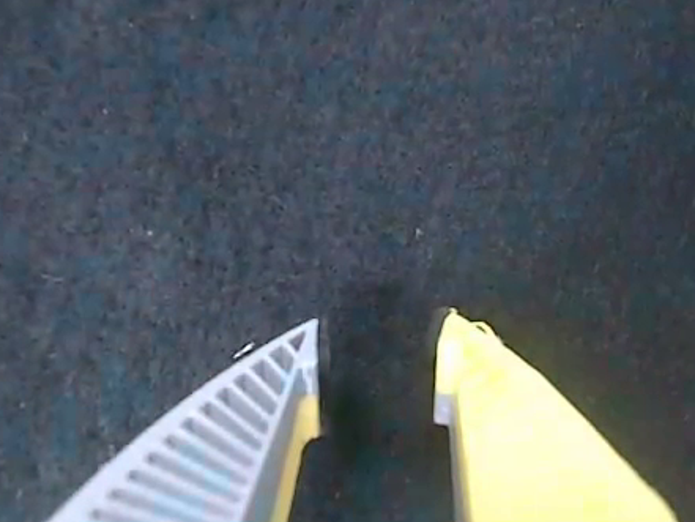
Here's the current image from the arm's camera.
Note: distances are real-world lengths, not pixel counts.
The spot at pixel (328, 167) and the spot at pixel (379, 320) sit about 3.2 cm from each other.
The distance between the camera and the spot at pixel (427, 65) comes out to 14.2 cm.
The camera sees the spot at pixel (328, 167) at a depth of 14.1 cm.
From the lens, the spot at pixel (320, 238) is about 14.1 cm away.
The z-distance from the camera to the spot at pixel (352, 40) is 14.0 cm.
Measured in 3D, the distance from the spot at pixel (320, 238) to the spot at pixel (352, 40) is 4.0 cm.
